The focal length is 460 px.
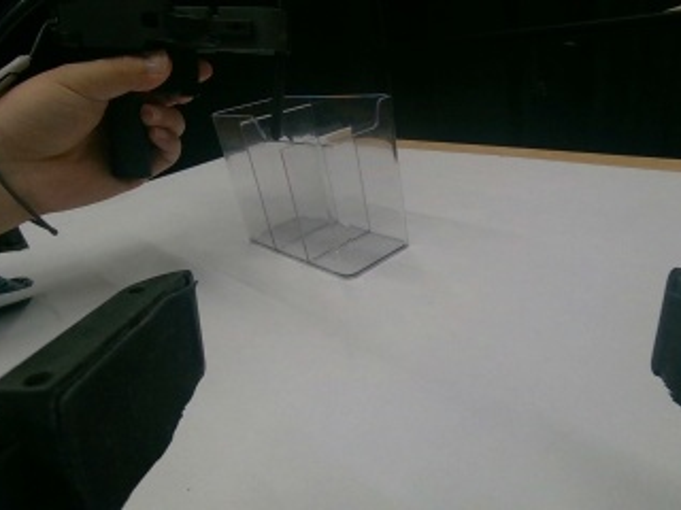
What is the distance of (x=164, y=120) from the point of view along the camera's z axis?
0.333 metres

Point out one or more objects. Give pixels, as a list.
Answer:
- shaft (279, 100)

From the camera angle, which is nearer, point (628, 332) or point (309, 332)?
point (628, 332)

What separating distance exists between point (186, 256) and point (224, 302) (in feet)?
0.333

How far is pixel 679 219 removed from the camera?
0.934 feet

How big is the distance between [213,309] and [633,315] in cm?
23.4

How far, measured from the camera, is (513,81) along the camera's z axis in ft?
4.023

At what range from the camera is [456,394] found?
188 mm

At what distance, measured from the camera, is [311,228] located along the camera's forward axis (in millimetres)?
302

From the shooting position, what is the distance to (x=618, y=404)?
0.542 ft

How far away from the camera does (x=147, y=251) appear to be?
0.403m

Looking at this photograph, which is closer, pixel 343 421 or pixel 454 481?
pixel 454 481

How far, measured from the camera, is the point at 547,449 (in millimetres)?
155

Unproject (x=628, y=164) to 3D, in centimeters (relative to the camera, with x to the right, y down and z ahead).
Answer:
(28.9, -9.1, 43.7)

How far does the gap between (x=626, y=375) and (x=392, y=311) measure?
0.116 meters

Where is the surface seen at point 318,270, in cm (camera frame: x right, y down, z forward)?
(-1.4, 1.1, 31.2)

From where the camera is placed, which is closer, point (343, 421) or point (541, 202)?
point (343, 421)

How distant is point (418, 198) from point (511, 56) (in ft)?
3.299
